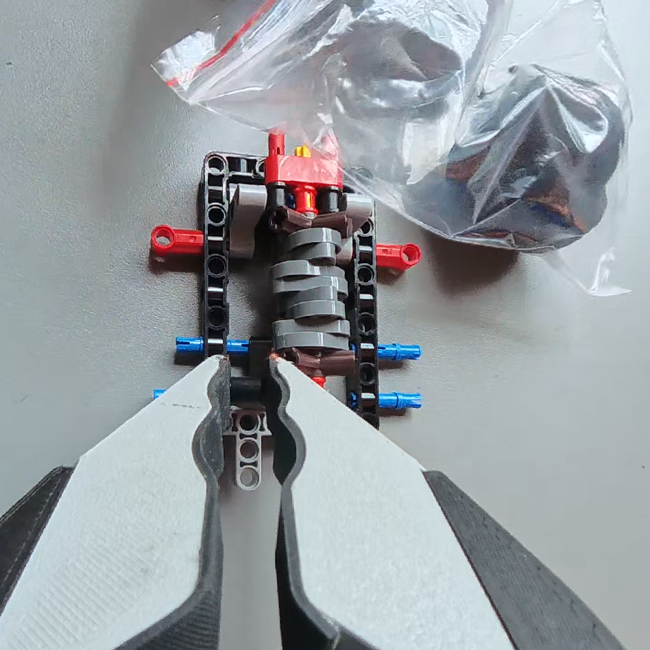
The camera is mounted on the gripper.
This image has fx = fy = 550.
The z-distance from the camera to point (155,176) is 18.2cm.
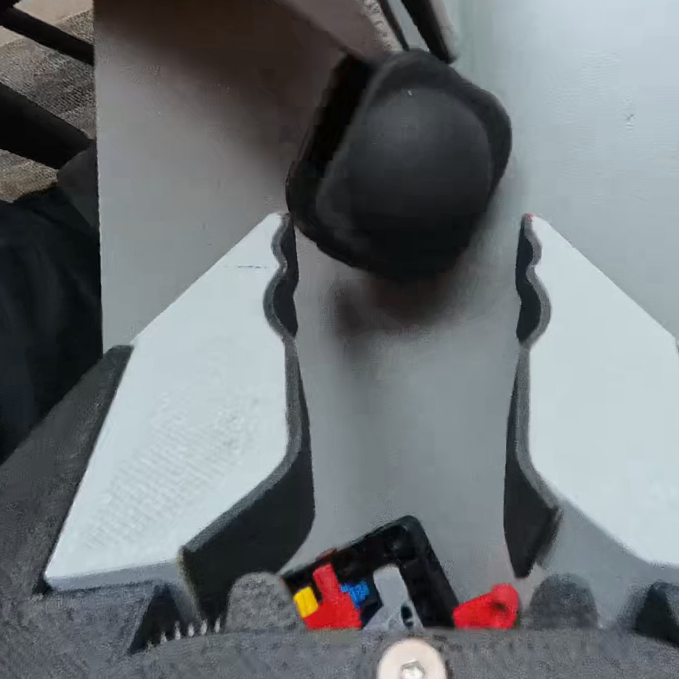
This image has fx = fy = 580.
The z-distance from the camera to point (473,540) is 15.7cm.
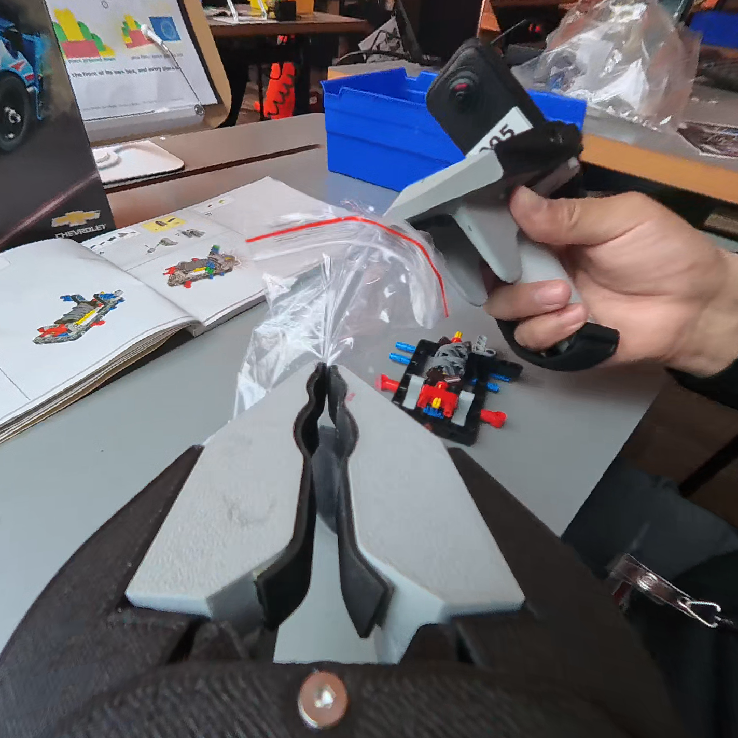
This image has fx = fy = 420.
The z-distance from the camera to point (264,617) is 6.6cm.
